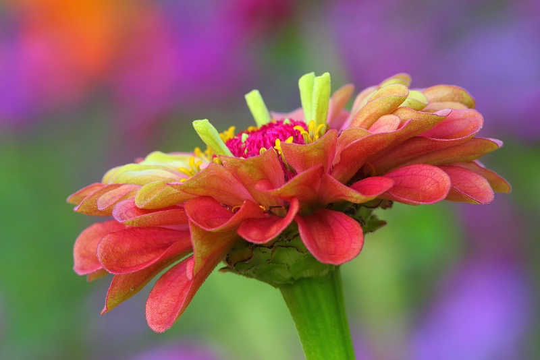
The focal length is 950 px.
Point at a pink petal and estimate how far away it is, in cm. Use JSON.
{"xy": [185, 278], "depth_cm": 15.0}
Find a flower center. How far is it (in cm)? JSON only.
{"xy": [265, 137], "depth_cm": 17.0}
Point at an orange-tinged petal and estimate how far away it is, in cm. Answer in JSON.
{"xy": [459, 152], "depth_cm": 15.8}
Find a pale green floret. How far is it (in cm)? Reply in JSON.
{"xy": [320, 99], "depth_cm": 17.2}
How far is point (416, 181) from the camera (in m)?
0.145
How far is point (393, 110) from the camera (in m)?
0.152
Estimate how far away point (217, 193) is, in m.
0.149
